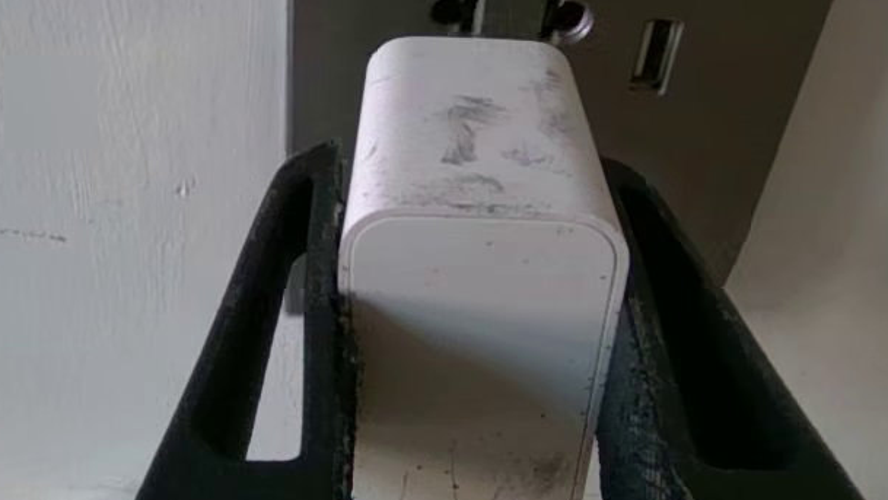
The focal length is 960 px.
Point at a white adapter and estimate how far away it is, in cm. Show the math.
Location: (483, 296)
Edge pixels: (347, 306), (618, 318)
Size in the image = √((618 − 347)² + (318 − 306)²) = 271 px
Actual size ≈ 2.8 cm
Distance = focal length × actual size / size in the image = 960 × 2.8 / 271 = 9.9 cm
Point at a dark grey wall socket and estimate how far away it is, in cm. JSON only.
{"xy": [728, 61], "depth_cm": 15.9}
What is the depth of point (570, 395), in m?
0.105
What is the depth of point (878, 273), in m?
0.198
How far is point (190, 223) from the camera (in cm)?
18.8
